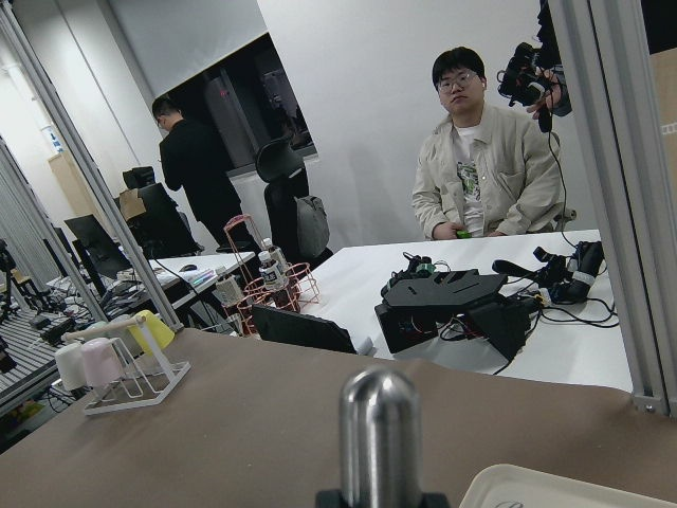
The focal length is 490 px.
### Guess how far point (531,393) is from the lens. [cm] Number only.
64.9

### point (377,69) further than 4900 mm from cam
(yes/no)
no

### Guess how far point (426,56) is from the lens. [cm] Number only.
256.9

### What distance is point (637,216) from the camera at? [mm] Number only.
458

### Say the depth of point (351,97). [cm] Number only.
293.4

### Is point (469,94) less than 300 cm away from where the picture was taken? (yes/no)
yes

